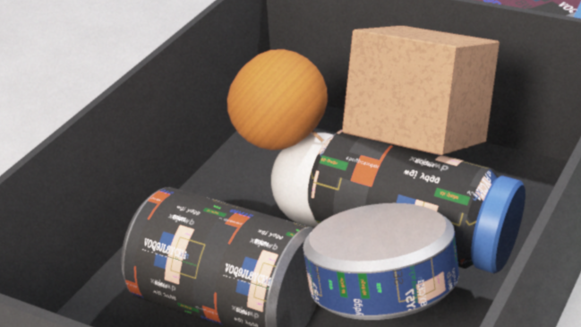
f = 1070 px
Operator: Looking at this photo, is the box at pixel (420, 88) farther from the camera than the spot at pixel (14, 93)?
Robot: Nope
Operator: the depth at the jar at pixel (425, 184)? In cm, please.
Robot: 63.6 centimetres
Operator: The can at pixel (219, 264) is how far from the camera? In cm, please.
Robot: 63.4 centimetres
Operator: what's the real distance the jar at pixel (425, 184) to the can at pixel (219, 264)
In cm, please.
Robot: 13.1 centimetres
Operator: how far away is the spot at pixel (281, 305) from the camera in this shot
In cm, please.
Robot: 62.9 centimetres
